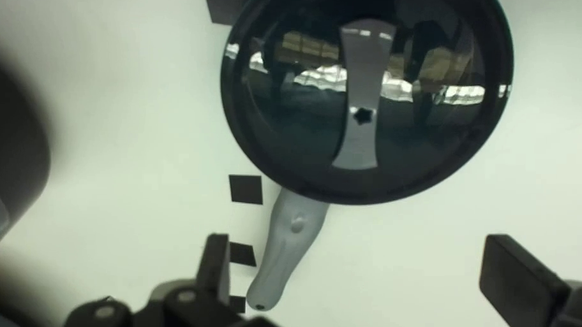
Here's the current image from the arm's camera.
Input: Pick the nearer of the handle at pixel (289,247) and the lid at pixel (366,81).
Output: the lid
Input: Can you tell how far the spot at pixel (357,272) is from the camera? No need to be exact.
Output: roughly 12 inches
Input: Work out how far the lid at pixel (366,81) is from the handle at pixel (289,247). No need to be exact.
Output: roughly 4 inches
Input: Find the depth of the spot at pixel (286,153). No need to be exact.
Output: roughly 8 inches
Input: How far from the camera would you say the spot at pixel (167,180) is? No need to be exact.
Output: roughly 10 inches
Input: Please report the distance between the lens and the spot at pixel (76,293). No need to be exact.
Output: roughly 13 inches
